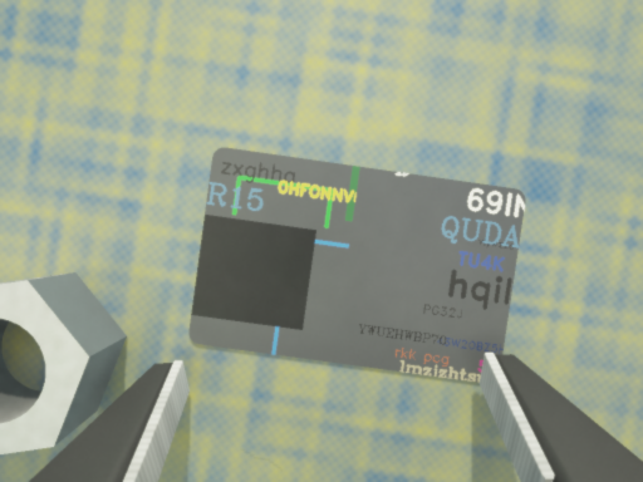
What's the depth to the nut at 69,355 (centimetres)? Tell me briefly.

The camera sees the nut at 69,355 at a depth of 10.1 centimetres.

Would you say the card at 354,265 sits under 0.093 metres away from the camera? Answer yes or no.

No.

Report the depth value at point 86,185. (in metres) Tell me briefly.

The camera sees point 86,185 at a depth of 0.120 metres.

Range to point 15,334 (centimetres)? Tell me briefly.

The distance from the camera to point 15,334 is 12.1 centimetres.

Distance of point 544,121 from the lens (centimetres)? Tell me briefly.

Point 544,121 is at a depth of 12.1 centimetres.

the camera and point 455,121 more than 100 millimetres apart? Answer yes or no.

Yes.

